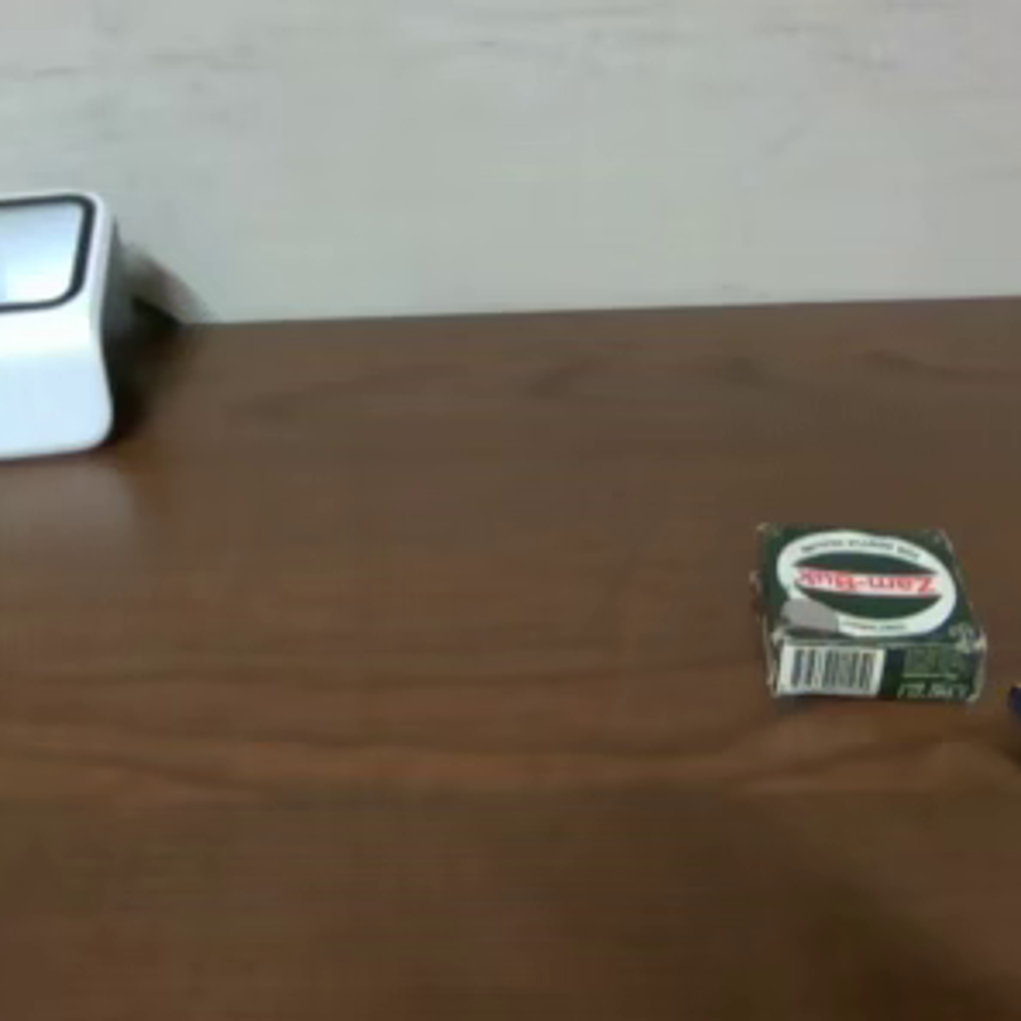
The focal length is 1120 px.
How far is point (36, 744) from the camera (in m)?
0.35
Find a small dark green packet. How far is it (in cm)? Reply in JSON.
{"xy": [871, 634], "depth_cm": 33.8}
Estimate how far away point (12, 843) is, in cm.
31.5
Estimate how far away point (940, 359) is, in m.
0.54
